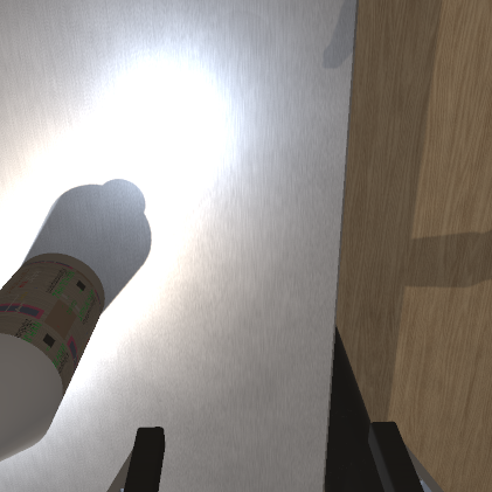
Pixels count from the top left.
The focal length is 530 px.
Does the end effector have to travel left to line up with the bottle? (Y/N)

Y

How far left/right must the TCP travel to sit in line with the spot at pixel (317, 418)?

Right: 2.4 in

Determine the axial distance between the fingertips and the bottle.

~3.4 in

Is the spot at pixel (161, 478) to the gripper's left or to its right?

Left

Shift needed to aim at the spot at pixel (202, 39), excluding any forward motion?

Left: 1.1 in / up: 4.4 in

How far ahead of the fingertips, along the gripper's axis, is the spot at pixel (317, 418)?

~8.8 in

